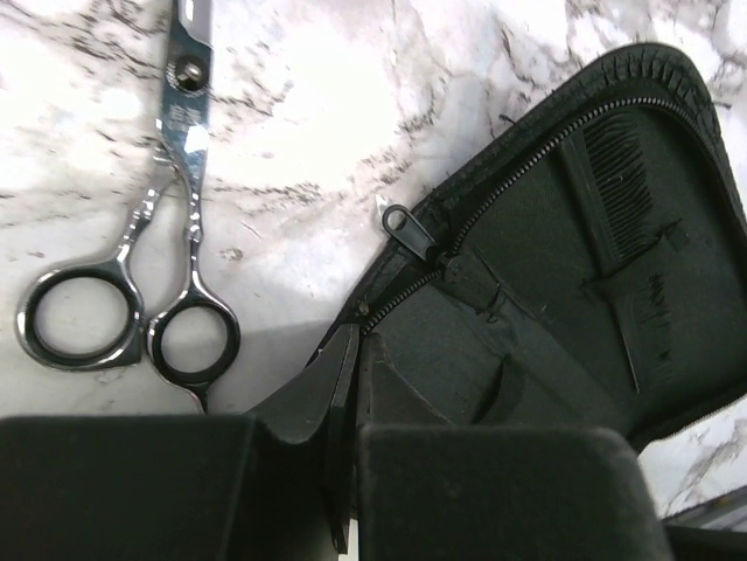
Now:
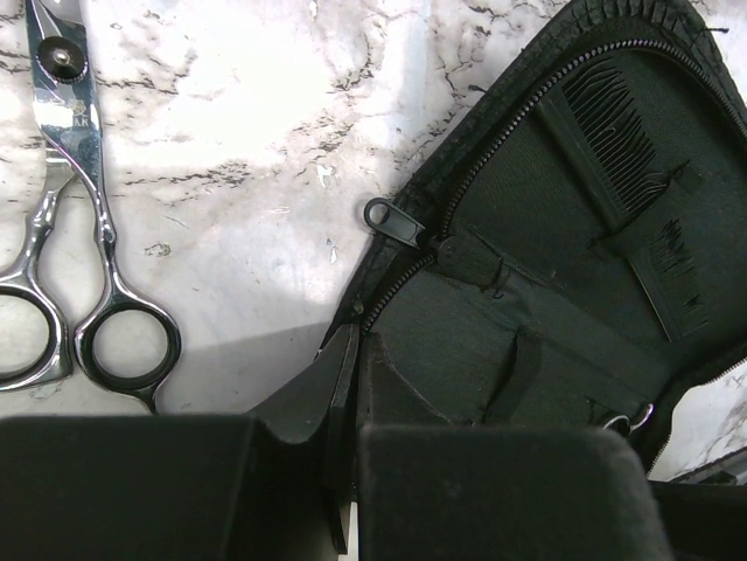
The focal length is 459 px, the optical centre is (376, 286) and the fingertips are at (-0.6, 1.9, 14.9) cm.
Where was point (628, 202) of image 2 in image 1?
[622, 249]
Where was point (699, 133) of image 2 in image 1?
[692, 196]
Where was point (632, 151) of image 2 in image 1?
[633, 201]
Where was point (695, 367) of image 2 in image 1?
[656, 422]
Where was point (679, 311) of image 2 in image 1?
[650, 363]
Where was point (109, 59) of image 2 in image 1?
[221, 78]
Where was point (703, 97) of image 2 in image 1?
[701, 163]
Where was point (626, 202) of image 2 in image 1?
[620, 249]
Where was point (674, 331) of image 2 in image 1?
[642, 382]
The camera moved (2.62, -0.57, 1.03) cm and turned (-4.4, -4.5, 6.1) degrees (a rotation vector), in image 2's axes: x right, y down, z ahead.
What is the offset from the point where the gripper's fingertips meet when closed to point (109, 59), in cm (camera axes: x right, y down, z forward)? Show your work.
Same point in image 1: (221, 78)
Lens distortion: small
Without the rotation = (221, 78) rotated by (4.4, 4.5, -6.1) degrees = (232, 56)
Shift in x = 232 - 109 = 123 px
Pixels from centre = 232 - 376 = -144 px
Depth = (focal length · move right - pixels from centre · move ahead) / shift = (459 · 2.62 - (-144) · 1.03) / 123 = (1202.58 - (-148.32)) / 123 = 1350.9 / 123 = 11.0 cm
Right of the camera = (x - centre x) · depth / focal length = (109 - 376) · 11.0 / 459 = -6.4 cm
Down from the camera = (y - centre y) · depth / focal length = (59 - 286) · 11.0 / 459 = -5.4 cm
From the fingertips = (right, down, depth) - fingertips = (-6.4, -5.4, 11.0) - (-0.6, 1.9, 14.9) = (-5.8, -7.3, -3.9) cm
If I closed now, would that point be between the fingertips? no
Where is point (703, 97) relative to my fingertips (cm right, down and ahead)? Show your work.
Same point in image 1: (701, 163)
Lens distortion: small
Without the rotation = (701, 163) rotated by (4.4, 4.5, -6.1) degrees = (750, 76)
Shift in x = 750 - 703 = 47 px
Pixels from centre = 750 - 376 = 374 px
Depth = (focal length · move right - pixels from centre · move ahead) / shift = (459 · 2.62 - 374 · 1.03) / 47 = (1202.58 - 385.22) / 47 = 817.36 / 47 = 17.4 cm
Right of the camera ≈ 12.6 cm
Down from the camera ≈ -7.2 cm
From the fingertips = (right, down, depth) - fingertips = (12.6, -7.2, 17.4) - (-0.6, 1.9, 14.9) = (13.2, -9.1, 2.5) cm
If I closed now, would that point be between the fingertips? no
